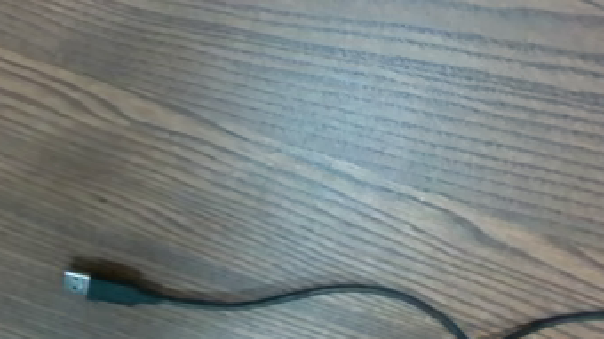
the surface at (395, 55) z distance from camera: 12.1in
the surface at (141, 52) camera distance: 11.3in
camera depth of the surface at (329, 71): 11.9in
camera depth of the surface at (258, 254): 11.8in
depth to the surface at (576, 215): 12.9in
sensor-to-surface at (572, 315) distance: 13.0in
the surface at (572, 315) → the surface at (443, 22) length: 6.8in
